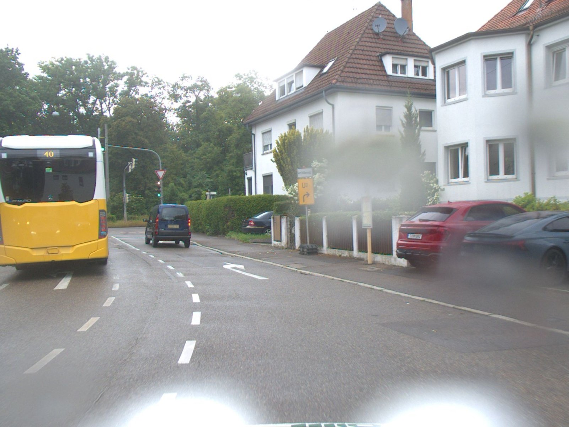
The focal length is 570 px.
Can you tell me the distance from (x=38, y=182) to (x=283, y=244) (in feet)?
38.2

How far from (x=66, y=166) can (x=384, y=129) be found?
21.1 metres

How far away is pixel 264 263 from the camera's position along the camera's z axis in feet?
59.0

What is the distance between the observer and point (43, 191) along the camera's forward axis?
1388 cm

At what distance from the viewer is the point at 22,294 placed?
455 inches

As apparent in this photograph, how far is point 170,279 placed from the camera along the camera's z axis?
13.6m

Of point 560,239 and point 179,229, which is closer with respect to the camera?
point 560,239

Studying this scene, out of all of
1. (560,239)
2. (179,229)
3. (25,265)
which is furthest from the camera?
(179,229)

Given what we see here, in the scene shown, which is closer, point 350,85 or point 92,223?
point 92,223

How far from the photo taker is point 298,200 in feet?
76.9

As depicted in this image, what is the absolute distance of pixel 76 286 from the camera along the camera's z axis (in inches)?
489

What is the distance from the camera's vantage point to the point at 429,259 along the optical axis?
529 inches

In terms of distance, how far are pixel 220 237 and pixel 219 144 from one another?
4925 cm

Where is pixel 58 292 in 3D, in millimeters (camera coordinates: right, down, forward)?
(-4538, 1512, 11717)

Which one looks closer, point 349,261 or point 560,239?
point 560,239

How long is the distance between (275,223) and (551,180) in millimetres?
11082

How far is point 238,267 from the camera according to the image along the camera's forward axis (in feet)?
54.1

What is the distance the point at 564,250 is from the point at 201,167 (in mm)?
65656

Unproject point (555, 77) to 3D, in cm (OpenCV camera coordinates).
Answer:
(977, -469, 2031)

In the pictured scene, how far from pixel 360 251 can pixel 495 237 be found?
6897 millimetres

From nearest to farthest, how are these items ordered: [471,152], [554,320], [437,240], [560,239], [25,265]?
[554,320]
[560,239]
[437,240]
[25,265]
[471,152]

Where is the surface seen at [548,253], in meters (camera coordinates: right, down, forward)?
(5.08, 0.74, 10.90)

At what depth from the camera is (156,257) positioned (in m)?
19.9
